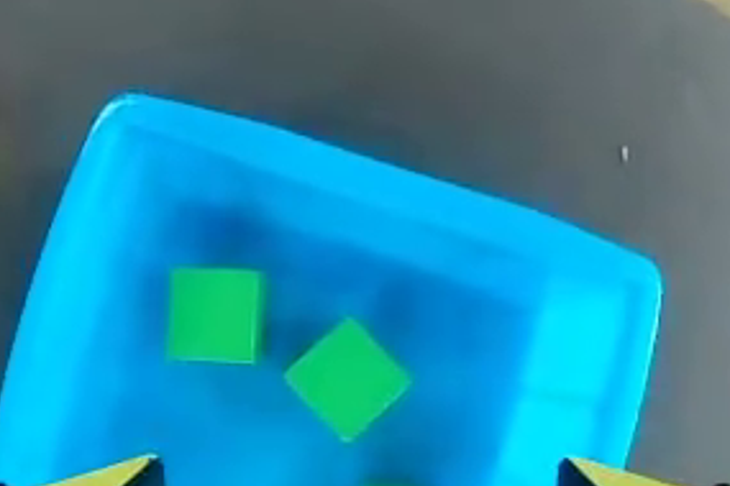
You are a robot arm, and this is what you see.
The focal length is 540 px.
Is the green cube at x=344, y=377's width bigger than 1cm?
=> Yes
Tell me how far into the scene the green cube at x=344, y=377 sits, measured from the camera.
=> 163mm
